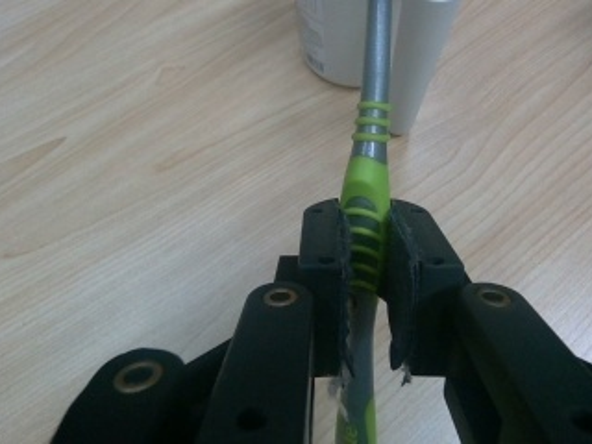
Q: If I'm looking through this camera, how far away is the mug at 332,43 in cm?
A: 21.7 centimetres.
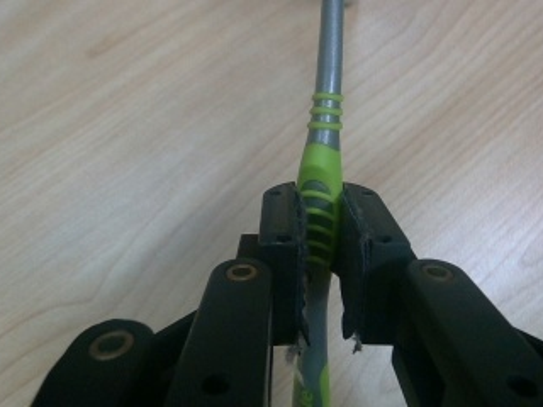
Q: If I'm looking through this camera, how far away is pixel 518,229 in cm?
A: 17.3 centimetres.
